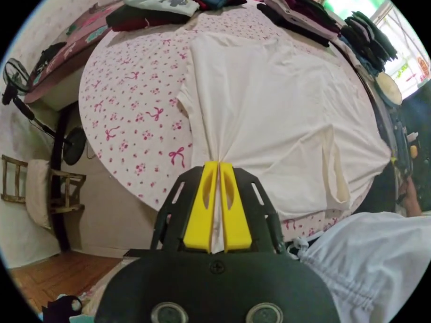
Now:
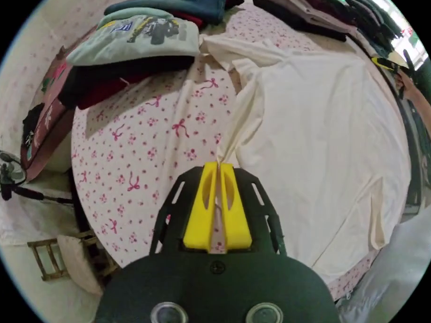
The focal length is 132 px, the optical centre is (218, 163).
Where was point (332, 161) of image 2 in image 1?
[259, 72]
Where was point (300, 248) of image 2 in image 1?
[216, 107]
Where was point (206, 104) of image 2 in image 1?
[186, 37]
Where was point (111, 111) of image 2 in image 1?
[131, 36]
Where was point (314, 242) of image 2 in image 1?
[231, 109]
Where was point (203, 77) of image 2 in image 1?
[191, 28]
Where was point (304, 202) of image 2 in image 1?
[226, 80]
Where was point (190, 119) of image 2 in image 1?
[174, 40]
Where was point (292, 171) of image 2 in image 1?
[221, 64]
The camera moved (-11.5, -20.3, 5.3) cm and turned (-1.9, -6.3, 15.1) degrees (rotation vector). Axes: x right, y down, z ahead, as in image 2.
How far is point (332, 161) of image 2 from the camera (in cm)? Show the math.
Same point in image 1: (259, 72)
Lens distortion: too large to triangulate
Estimated depth ≈ 15.3 cm
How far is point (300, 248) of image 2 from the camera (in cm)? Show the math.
Same point in image 1: (216, 107)
Lens distortion: too large to triangulate
Estimated depth ≈ 13.4 cm
